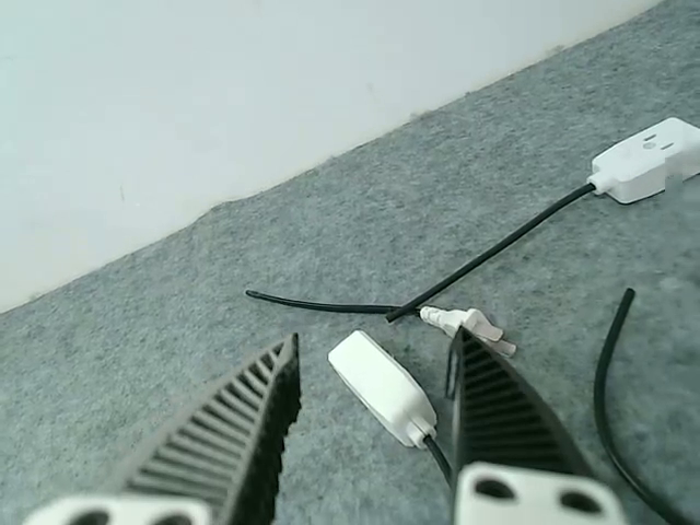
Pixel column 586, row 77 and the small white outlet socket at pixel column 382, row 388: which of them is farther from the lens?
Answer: pixel column 586, row 77
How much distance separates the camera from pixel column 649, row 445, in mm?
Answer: 177 mm
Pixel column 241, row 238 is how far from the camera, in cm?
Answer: 39.0 cm
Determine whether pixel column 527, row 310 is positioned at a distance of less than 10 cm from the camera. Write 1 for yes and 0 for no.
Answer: 0
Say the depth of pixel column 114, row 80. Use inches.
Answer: 14.3 in
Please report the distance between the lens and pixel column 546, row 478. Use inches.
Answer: 3.1 in
